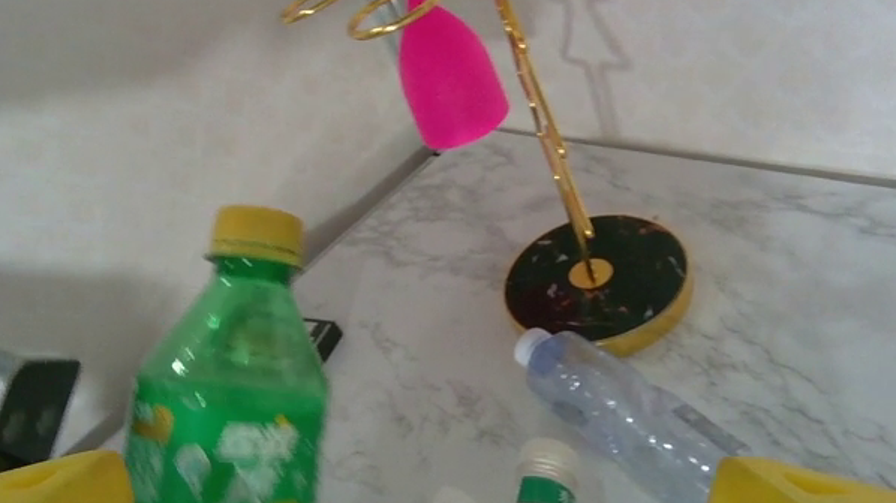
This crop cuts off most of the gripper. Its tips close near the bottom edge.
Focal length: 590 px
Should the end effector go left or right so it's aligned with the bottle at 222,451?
left
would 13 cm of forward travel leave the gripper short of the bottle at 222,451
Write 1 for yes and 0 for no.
0
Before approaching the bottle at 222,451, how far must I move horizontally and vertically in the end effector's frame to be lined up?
left by 5.6 cm; down by 4.7 cm
